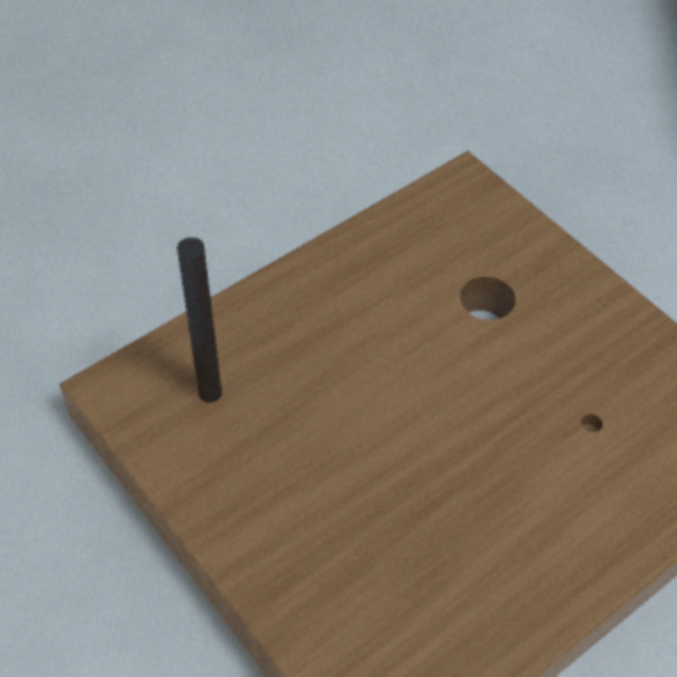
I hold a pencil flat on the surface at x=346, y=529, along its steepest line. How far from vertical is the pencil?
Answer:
90 deg
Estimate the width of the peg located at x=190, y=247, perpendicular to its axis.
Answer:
0.006 m
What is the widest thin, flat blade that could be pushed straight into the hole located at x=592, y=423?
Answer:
0.005 m
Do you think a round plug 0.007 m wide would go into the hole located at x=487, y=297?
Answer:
Yes
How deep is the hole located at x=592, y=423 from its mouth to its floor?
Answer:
0.005 m
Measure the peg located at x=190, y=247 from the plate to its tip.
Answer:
0.053 m
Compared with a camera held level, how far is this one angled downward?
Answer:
53 deg
